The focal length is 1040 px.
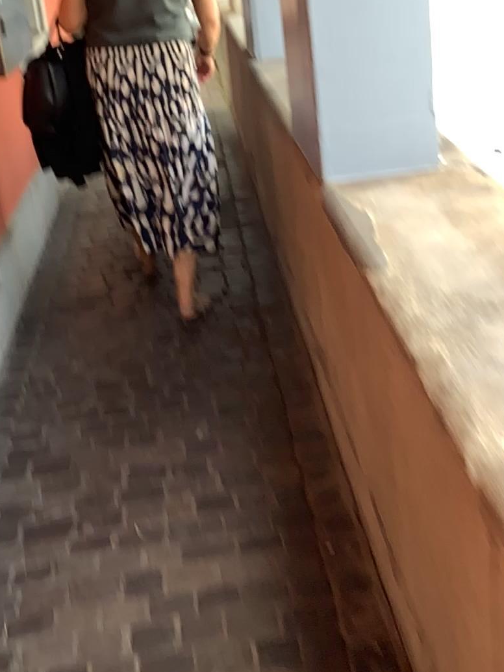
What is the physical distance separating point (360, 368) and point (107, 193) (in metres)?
1.80

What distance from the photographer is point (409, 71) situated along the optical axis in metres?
2.36

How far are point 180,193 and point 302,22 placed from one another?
52.8 inches

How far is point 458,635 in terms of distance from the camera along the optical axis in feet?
5.09

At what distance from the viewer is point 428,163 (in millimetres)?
2481

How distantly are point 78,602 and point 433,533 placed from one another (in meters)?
0.98

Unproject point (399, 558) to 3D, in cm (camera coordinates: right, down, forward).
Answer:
(27, 40, 190)

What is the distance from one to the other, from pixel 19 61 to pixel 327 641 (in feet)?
9.04

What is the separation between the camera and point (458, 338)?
5.23 feet

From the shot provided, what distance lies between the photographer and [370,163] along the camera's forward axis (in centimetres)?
244

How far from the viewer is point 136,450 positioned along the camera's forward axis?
9.45 feet

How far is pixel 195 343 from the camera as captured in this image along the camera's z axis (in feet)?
11.7

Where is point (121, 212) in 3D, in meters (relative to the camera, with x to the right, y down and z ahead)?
(-0.46, -0.44, 3.71)

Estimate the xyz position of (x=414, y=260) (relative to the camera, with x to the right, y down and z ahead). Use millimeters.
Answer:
(298, -138, 1901)

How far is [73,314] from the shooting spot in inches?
154

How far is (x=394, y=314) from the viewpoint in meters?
1.72
